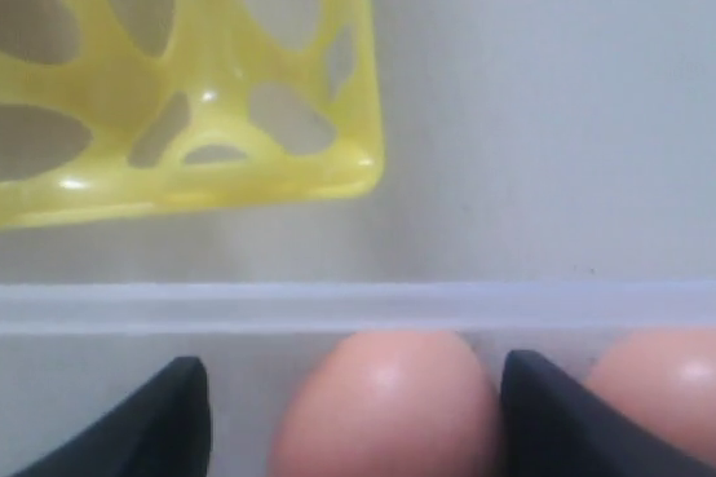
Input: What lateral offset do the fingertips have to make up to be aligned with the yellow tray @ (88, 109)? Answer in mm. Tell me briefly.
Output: Roughly 55 millimetres to the left for the yellow tray.
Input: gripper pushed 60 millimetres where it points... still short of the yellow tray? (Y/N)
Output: N
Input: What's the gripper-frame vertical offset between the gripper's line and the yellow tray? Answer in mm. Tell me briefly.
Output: The yellow tray is 59 millimetres up.
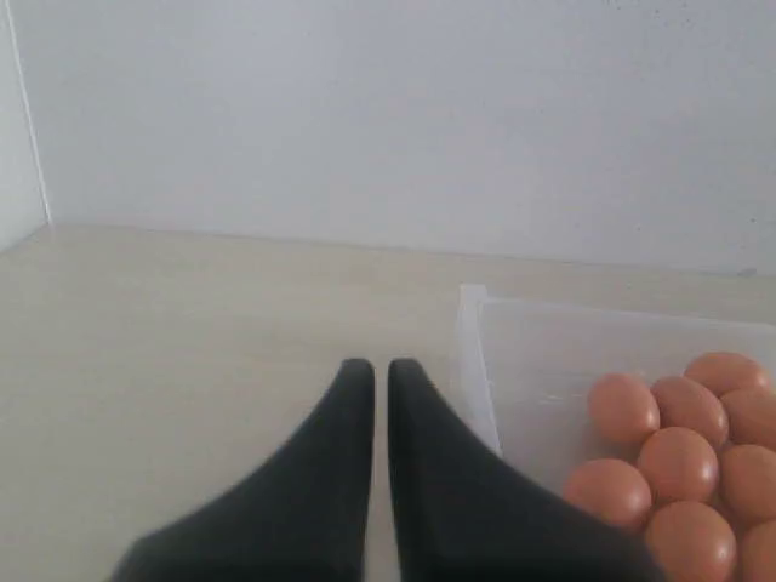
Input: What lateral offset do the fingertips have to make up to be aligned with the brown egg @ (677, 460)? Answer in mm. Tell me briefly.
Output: Roughly 160 millimetres to the right for the brown egg @ (677, 460).
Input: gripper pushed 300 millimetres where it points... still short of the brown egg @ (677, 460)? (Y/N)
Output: N
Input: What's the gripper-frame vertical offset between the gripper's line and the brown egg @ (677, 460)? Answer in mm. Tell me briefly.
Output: The brown egg @ (677, 460) is 147 millimetres down.
